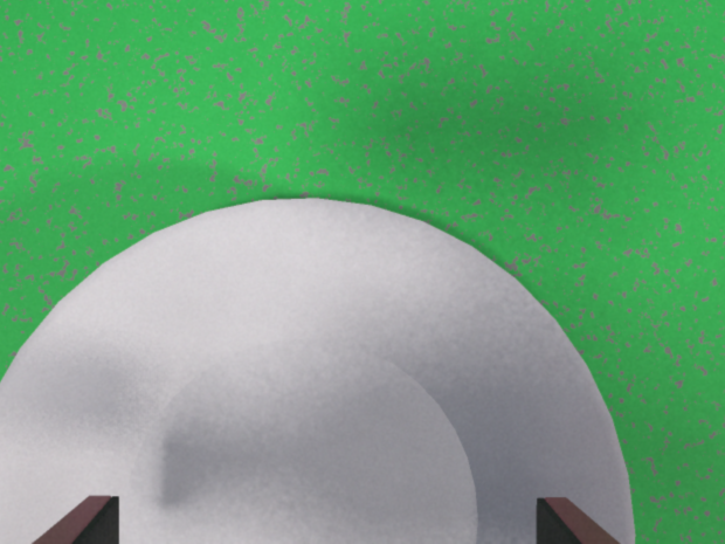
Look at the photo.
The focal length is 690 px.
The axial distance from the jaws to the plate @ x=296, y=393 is 1.9 in.
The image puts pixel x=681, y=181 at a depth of 8.7 in.
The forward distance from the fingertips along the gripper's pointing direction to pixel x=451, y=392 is 1.9 in.
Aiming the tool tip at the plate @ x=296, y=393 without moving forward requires 0.4 in left and 0.9 in up.
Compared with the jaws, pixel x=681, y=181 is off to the right.
